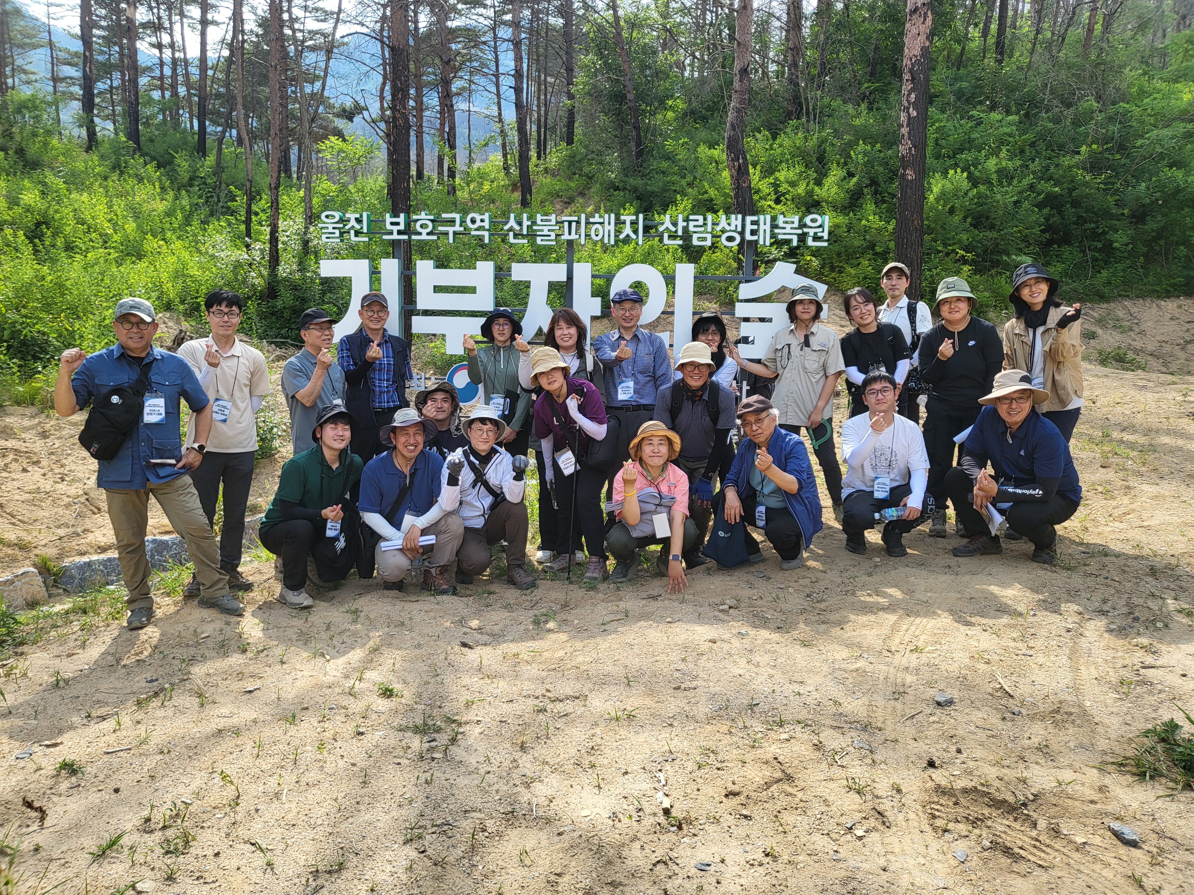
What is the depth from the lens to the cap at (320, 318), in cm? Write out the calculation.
Edge pixels: (299, 326), (337, 319)
Real span across the line of sight ~ 23.2 cm
Span in the image = sqrt((337 - 299)**2 + (326 - 319)**2) = 39 px
Focal length ~ 900 px
Depth = focal length * real span / span in the image = 900 * 23.2 / 39 = 535.4 cm
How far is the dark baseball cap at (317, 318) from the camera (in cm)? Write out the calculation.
Edge pixels: (299, 326), (337, 319)
Real span across the line of sight ~ 23.2 cm
Span in the image = sqrt((337 - 299)**2 + (326 - 319)**2) = 39 px
Depth = focal length * real span / span in the image = 900 * 23.2 / 39 = 535.4 cm
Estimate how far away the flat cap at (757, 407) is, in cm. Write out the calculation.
Edge pixels: (736, 413), (772, 404)
Real span across the line of sight ~ 21.3 cm
Span in the image = sqrt((772 - 736)**2 + (413 - 404)**2) = 37 px
Depth = focal length * real span / span in the image = 900 * 21.3 / 37 = 518.1 cm
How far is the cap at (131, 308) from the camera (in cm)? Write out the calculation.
Edge pixels: (113, 310), (155, 313)
Real span across the line of sight ~ 21.2 cm
Span in the image = sqrt((155 - 113)**2 + (313 - 310)**2) = 42 px
Depth = focal length * real span / span in the image = 900 * 21.2 / 42 = 454.3 cm
